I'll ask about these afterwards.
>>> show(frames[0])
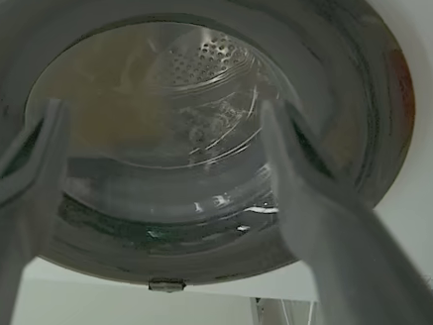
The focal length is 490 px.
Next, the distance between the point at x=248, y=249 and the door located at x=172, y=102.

Roughly 221 mm.

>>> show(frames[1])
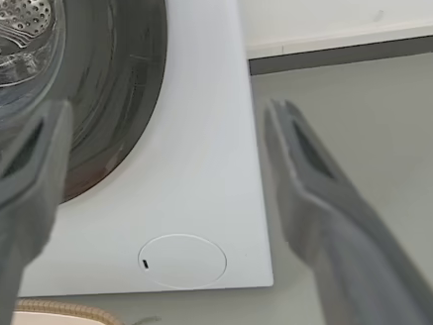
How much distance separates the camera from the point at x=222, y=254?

Roughly 657 mm.

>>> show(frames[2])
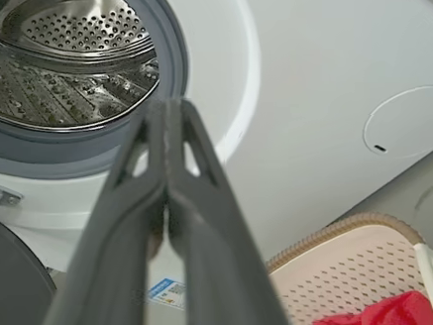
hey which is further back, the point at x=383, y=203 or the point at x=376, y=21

The point at x=383, y=203.

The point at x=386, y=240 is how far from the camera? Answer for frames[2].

Roughly 549 mm.

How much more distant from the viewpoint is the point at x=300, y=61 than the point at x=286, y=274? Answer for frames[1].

Roughly 406 mm.

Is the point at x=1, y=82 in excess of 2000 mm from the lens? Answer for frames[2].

No.

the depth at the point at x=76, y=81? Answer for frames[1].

Roughly 461 mm.

